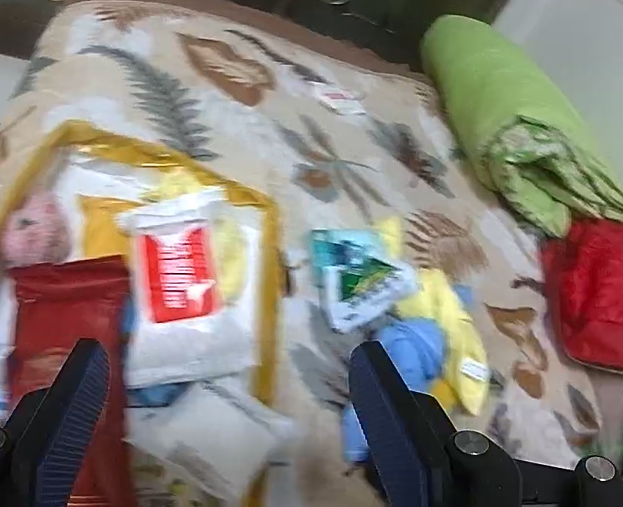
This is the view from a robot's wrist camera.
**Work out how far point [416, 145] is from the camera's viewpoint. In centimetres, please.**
Roughly 70.3 cm.

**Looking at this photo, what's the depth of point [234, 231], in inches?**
Roughly 13.3 in.

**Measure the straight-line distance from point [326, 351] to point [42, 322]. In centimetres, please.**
Roughly 21.9 cm.

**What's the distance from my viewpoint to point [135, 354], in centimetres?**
Roughly 24.2 cm.

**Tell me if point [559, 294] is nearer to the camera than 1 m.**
Yes.

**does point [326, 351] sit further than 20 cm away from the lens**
Yes.

